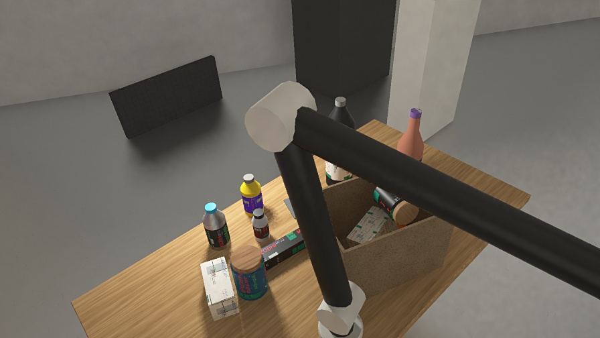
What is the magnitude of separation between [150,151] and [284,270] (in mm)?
1837

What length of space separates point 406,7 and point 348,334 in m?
1.701

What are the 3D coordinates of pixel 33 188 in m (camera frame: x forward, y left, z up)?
(2.355, 1.601, -0.118)

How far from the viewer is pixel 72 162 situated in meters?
2.536

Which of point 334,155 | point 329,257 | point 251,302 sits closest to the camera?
point 334,155

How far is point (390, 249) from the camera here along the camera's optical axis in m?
0.882

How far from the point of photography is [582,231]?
1902 mm

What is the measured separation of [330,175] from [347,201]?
9.49 inches

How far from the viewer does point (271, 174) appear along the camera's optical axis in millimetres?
2343

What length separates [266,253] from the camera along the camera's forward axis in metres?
1.052

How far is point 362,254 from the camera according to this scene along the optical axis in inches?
33.46

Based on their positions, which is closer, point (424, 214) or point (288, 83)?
point (288, 83)

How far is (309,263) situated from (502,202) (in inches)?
24.71

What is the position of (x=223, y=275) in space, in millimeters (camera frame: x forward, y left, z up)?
(969, 188, -262)

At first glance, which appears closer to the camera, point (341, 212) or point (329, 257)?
point (329, 257)

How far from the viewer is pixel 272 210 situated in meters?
1.232

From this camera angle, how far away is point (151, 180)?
7.747 feet

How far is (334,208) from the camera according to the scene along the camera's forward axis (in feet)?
3.381

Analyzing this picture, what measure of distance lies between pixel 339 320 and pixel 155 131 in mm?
2326

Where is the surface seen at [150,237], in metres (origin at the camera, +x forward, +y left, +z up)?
(2.010, 0.766, -0.351)

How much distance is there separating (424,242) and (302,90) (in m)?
0.528

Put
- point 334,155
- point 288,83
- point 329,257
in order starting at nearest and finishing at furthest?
point 334,155, point 288,83, point 329,257

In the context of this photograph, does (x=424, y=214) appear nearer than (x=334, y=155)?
No
